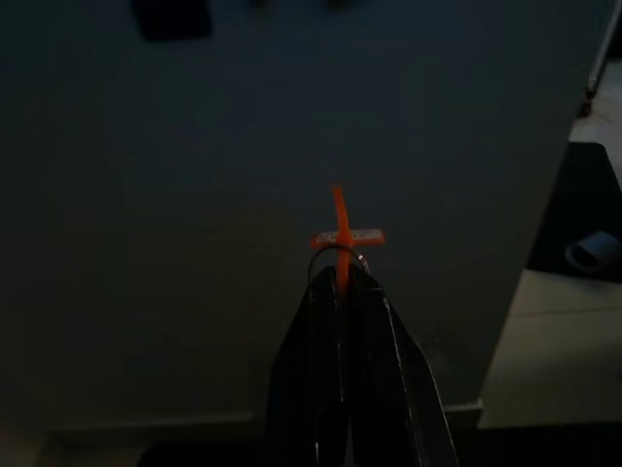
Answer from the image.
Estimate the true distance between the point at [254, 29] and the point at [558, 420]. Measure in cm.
Roughly 97.4 cm.

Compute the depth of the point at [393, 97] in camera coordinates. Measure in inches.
Roughly 15.9 in.

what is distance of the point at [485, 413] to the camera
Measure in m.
Roughly 0.867 m.

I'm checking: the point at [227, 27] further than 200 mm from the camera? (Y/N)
Y.

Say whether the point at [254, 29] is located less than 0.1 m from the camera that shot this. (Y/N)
N.

